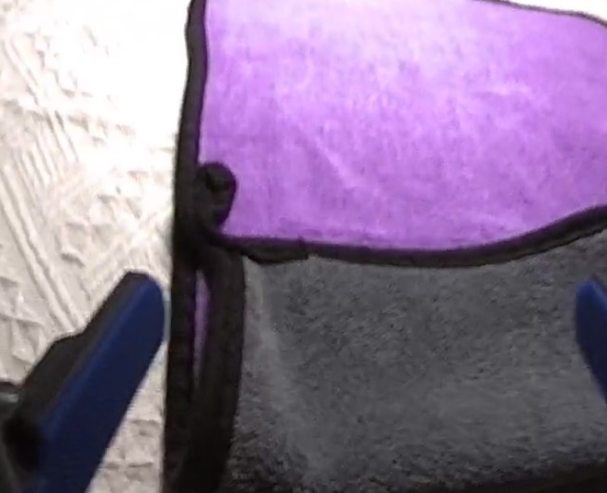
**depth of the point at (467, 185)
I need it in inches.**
About 8.9 inches from the camera.

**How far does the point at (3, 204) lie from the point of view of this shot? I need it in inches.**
It's roughly 7.4 inches from the lens.

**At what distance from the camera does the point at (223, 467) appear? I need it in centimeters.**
I'd estimate 12.8 centimeters.

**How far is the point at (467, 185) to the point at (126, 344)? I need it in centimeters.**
About 16.7 centimeters apart.

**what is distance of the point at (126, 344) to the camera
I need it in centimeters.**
Estimated at 10.0 centimeters.

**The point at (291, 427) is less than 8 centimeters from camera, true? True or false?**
False.

